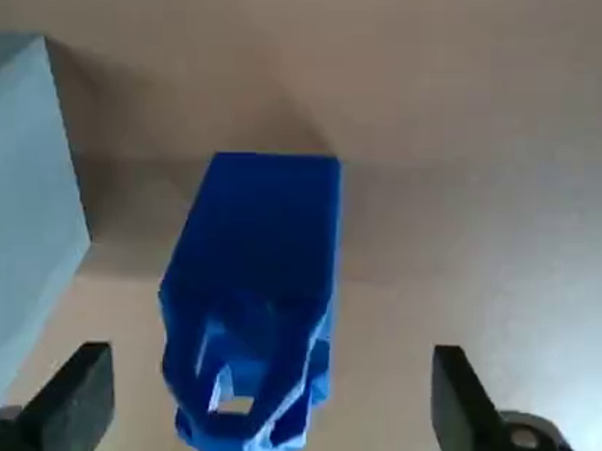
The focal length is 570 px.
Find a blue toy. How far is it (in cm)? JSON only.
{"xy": [249, 283], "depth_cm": 14.6}
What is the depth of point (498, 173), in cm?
19.8
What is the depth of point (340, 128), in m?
0.192
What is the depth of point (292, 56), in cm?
17.9
